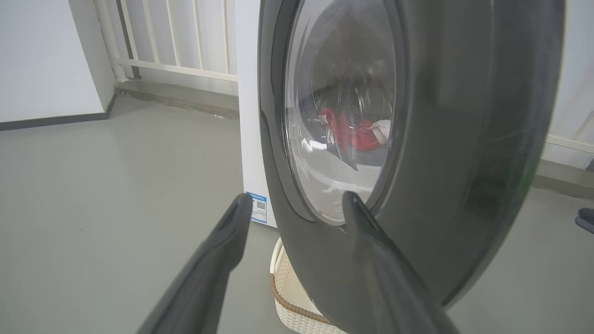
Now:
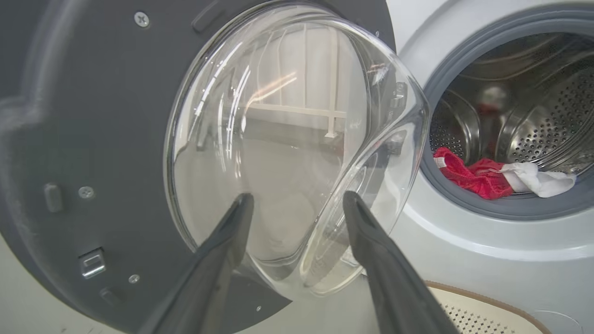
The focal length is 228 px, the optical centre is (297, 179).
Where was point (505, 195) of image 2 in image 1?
[374, 148]
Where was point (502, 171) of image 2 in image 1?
[371, 128]
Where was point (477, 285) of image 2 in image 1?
hidden
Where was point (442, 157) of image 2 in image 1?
[324, 115]
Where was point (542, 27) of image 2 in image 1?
out of view
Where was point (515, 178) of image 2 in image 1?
[380, 133]
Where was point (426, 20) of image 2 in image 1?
out of view
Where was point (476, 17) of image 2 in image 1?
out of view
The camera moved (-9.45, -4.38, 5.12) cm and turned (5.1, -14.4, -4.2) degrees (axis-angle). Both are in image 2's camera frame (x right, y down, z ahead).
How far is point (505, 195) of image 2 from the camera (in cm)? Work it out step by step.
Match in image 1: (374, 148)
Lens distortion: too large to triangulate
Depth ≈ 44.5 cm
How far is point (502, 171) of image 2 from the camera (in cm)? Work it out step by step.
Match in image 1: (371, 128)
Lens distortion: too large to triangulate
Depth ≈ 44.7 cm
